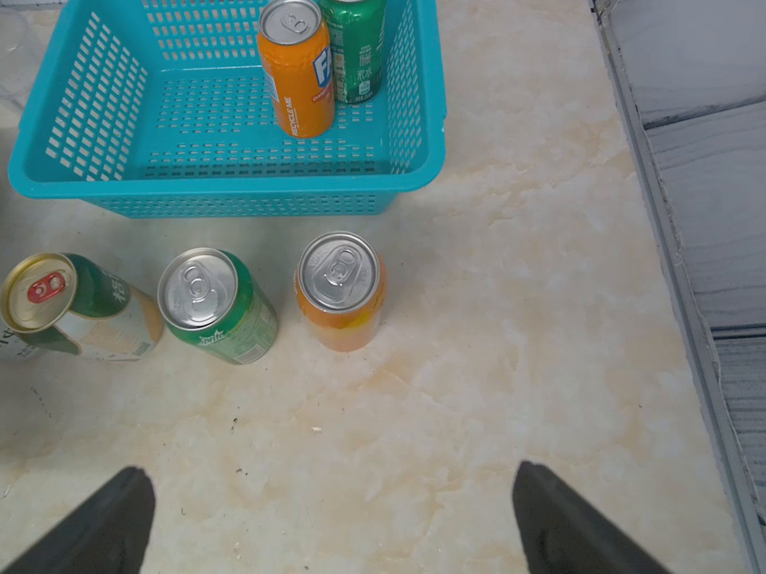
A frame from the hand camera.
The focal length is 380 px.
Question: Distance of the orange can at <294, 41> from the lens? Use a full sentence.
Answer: Along the camera's viewing axis, the orange can at <294, 41> is 31.5 cm out.

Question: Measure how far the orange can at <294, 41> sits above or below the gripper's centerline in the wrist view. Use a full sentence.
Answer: The vertical component of the orange can at <294, 41>'s offset from the gripper axis, in the wrist image, is 9.5 cm up.

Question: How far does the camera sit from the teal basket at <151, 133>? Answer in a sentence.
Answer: The distance from the camera to the teal basket comes out to 43.6 cm.

